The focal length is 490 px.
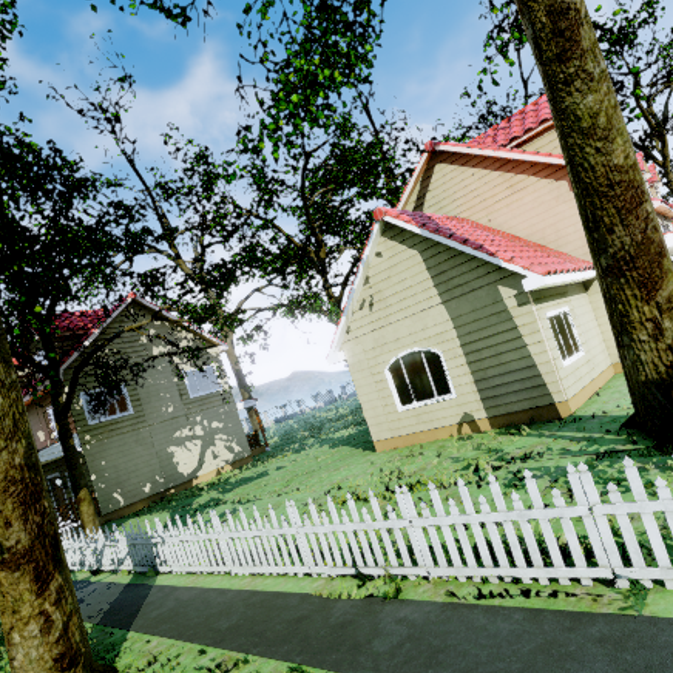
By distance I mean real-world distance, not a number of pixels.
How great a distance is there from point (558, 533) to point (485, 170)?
14167 millimetres

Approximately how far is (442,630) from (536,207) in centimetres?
1468

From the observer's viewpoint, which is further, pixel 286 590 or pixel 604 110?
pixel 604 110

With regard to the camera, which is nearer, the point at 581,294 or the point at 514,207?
the point at 581,294

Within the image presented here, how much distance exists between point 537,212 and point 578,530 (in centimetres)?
1289

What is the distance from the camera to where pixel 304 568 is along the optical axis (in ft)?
22.7

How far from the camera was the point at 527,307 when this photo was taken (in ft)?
39.0

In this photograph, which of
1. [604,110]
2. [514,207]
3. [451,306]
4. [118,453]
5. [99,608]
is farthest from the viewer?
[118,453]

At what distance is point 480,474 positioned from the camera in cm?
883

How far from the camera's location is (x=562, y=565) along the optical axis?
461cm

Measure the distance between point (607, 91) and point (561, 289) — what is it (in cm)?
686

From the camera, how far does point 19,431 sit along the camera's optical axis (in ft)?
18.7

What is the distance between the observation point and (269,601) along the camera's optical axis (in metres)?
6.51

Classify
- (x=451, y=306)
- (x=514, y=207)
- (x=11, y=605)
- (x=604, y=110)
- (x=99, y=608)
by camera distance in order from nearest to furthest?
(x=11, y=605), (x=604, y=110), (x=99, y=608), (x=451, y=306), (x=514, y=207)

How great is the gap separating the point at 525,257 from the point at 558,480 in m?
6.92

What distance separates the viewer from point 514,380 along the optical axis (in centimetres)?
1230

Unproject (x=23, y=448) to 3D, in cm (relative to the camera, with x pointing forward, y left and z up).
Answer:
(569, 364, -132)

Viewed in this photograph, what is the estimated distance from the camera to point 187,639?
6107 mm

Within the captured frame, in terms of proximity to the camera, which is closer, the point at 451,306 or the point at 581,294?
the point at 451,306

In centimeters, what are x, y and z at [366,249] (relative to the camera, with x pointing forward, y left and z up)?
(1426, -87, 245)

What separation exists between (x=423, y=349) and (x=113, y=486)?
14790 mm

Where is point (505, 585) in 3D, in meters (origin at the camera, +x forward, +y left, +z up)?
(4.95, -1.74, -2.57)

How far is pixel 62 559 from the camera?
18.7 feet
